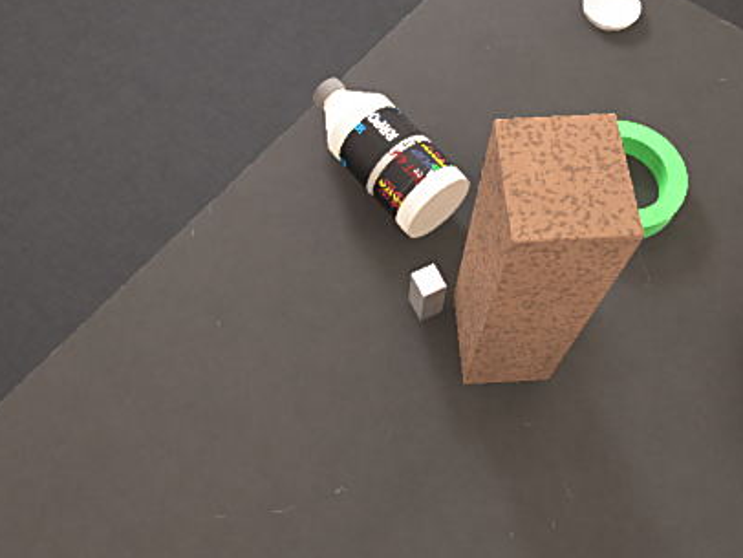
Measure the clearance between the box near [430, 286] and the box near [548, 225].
approx. 0.011 metres

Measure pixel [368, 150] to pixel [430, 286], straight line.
approx. 0.128 metres

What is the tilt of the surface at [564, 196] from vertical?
approx. 90°

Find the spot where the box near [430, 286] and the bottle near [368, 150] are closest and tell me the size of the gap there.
approx. 0.043 metres

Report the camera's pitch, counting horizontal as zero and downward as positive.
approx. 66°

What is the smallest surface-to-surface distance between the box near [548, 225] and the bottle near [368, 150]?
approx. 0.058 metres

